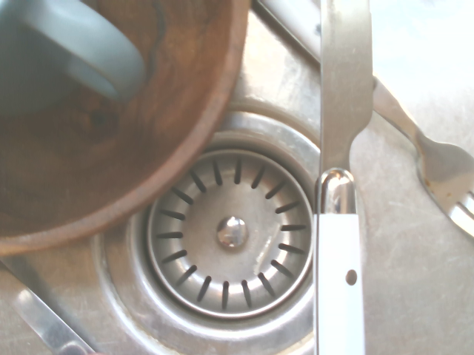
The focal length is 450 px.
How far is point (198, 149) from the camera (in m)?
0.15
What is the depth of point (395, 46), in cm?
20.7
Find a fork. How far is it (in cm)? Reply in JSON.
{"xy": [438, 163], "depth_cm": 20.3}
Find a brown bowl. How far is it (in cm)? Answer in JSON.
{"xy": [111, 148], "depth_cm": 19.2}
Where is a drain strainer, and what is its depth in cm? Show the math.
Position in the image: (231, 231)
Endpoints: (174, 296), (292, 178)
Apparent span = √((292 - 174)² + (296 - 178)²) = 167 px
Physical span ≈ 7.7 cm
Depth = focal length · physical span / apparent span = 450 · 7.7 / 167 = 20.7 cm
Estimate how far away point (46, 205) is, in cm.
18.2
